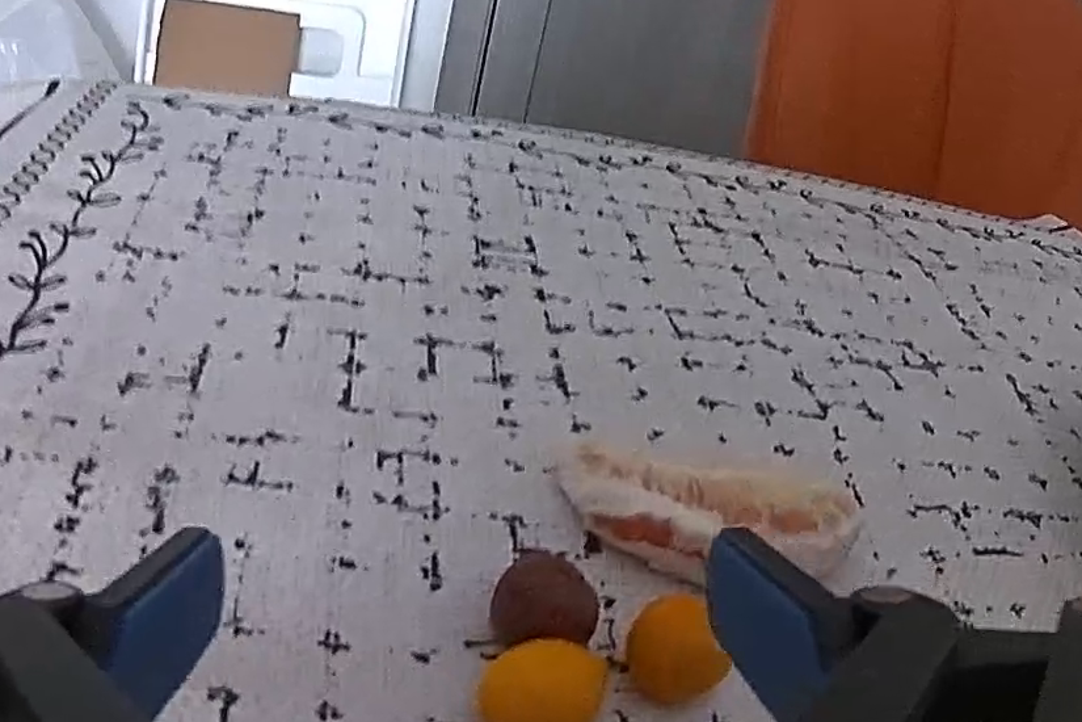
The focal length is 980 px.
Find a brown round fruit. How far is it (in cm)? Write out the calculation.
Location: (542, 594)
Opposite edges: (492, 599), (597, 597)
Apparent size = √((597 − 492)² + (599 − 597)²) = 105 px
Real size ≈ 2.3 cm
Depth = focal length × real size ÷ apparent size = 980 × 2.3 ÷ 105 = 21.5 cm
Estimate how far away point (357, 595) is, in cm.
21.3
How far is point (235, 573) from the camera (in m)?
0.210
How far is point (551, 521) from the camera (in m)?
0.244
